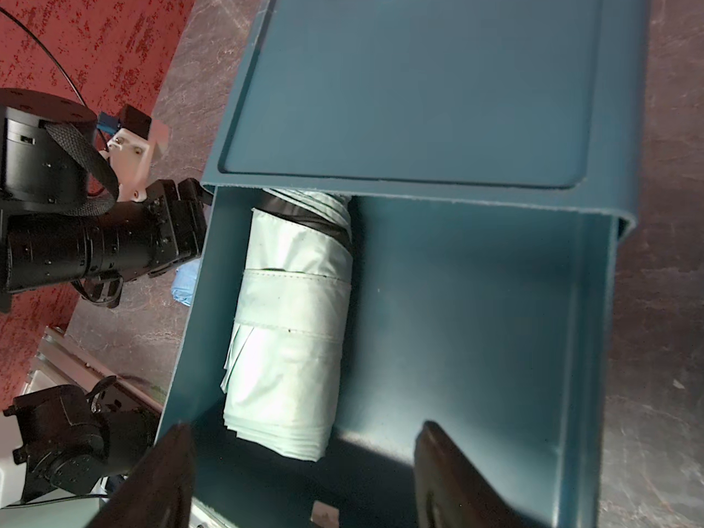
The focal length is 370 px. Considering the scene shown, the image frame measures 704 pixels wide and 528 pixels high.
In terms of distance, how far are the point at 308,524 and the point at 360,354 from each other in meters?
0.079

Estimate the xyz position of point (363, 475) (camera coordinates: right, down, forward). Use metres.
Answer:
(0.004, 0.102, 0.203)

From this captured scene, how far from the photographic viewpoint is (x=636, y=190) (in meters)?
0.123

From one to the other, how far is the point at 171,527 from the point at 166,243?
0.836 ft

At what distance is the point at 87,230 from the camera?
0.255 metres

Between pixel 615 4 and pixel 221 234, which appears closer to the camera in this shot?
pixel 615 4

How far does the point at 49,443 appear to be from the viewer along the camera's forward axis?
0.307 m

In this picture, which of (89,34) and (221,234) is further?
(89,34)

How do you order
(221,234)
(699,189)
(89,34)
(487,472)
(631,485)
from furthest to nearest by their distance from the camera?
(89,34)
(699,189)
(631,485)
(221,234)
(487,472)

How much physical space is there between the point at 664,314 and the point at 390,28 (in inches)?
10.81

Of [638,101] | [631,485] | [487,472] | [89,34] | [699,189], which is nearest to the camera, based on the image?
[638,101]

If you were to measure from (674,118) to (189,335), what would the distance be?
0.396 meters

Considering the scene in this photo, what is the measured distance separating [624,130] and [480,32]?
6.6 centimetres

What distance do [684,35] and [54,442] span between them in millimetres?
637

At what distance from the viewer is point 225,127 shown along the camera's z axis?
0.637ft

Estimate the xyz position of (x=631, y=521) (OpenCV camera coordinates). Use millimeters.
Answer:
(178, 155, 283)

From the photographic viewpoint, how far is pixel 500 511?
0.077 meters

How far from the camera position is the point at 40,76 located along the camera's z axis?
1.630 feet

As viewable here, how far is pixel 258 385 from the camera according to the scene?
194 mm

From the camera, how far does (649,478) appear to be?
285 mm

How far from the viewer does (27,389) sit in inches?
21.99

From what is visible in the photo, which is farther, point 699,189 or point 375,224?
point 699,189

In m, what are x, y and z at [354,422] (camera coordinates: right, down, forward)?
(0.000, 0.080, 0.210)
